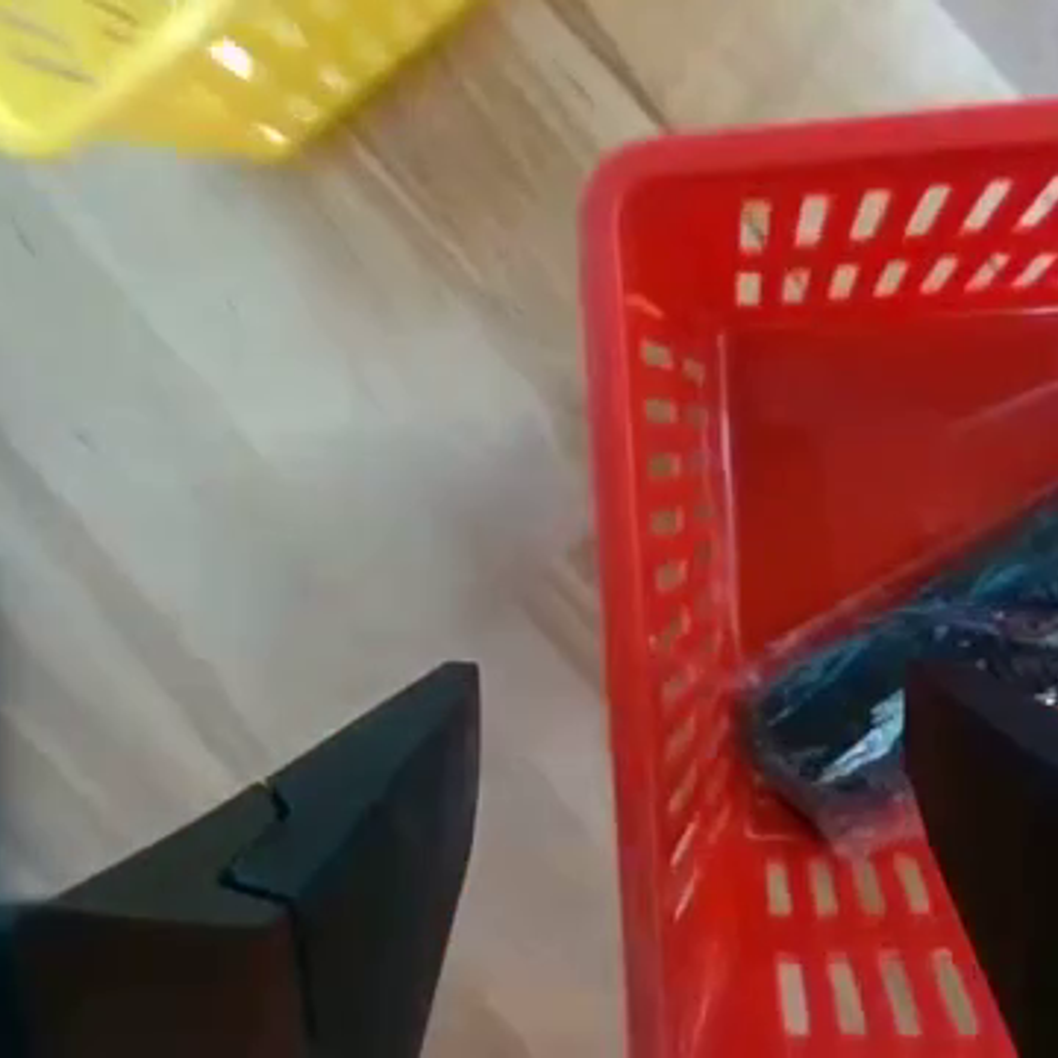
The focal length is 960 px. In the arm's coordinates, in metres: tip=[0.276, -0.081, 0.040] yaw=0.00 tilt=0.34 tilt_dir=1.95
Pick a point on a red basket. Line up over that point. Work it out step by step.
Red basket: at (985, 442)
Going straight down, the gripper lands at: (717, 649)
Offset right in the image ≈ 0.043 m
Offset up in the image ≈ 0.031 m
Image right, in the arm's axes = (cos(yaw), sin(yaw)) = (cos(0.00), sin(0.00)) = (1.000, 0.000)
Image up, in the arm's axes = (-sin(yaw), cos(yaw)) = (0.000, 1.000)
Move = offset right * image right + offset up * image up = 0.043 * (1.000, 0.000) + 0.031 * (0.000, 1.000) = (0.043, 0.031) m
Goal = tip + move = (0.276, -0.081) + (0.043, 0.031) = (0.319, -0.050) m
Length of the move = sqrt(0.043^2 + 0.031^2) = 0.053 m
Lined up before moving (within 0.02 m)? 0.053 >= 0.02, so no
